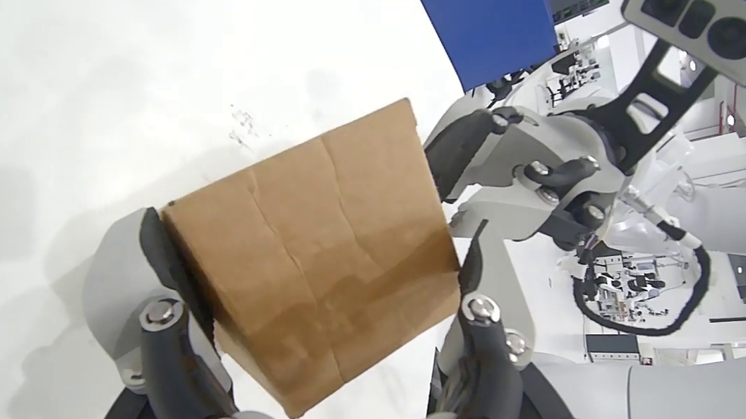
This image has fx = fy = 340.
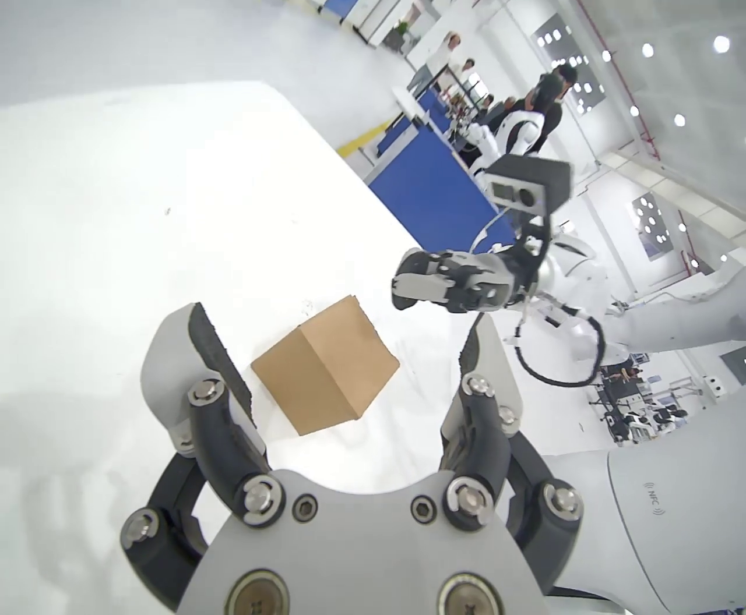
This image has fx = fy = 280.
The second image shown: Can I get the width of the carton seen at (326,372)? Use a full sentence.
The breadth of the carton seen at (326,372) is about 10.7 cm.

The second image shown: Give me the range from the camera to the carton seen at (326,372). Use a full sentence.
Seen from the camera, the carton seen at (326,372) lies at a depth of 20.5 cm.

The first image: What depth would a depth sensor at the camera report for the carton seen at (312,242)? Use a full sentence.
The depth of the carton seen at (312,242) is 10.5 cm.

